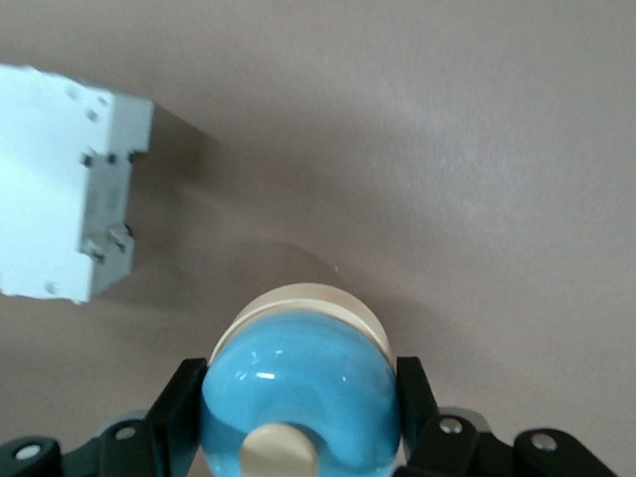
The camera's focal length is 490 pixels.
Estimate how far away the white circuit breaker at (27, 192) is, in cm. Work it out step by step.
Actual span ≈ 7.7 cm
Opposite edges: (13, 294), (45, 72)
Span in the image = √((45 − 13)² + (294 − 72)²) = 224 px
Distance from the camera = focal length × actual span ÷ span in the image = 490 × 7.7 ÷ 224 = 16.8 cm
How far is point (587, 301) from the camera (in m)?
0.201
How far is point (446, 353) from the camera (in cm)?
20.4
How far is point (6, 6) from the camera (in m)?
0.188
